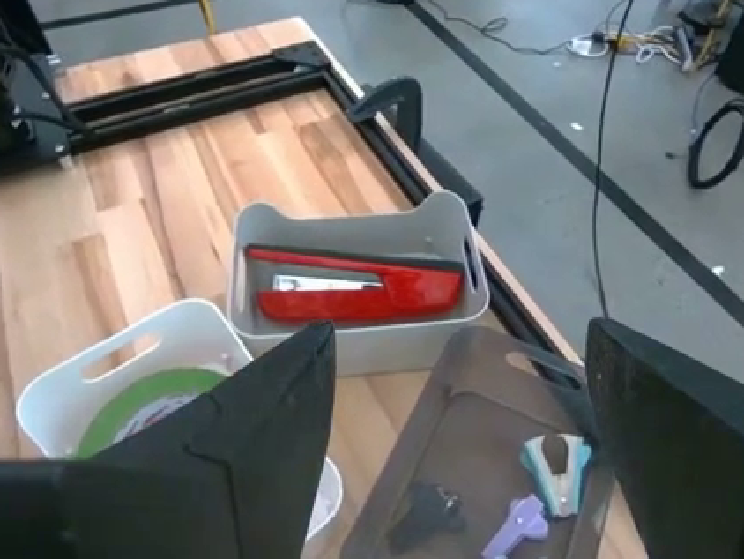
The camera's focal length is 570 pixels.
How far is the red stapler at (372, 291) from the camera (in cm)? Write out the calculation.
Physical size ~ 15.5 cm
Edge pixels: (274, 283), (457, 299)
Apparent size = sqrt((457 - 274)**2 + (299 - 283)**2) = 184 px
Depth = focal length * physical size / apparent size = 570 * 15.5 / 184 = 48.0 cm
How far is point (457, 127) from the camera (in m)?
2.070
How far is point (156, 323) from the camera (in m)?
0.410
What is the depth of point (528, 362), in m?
0.421
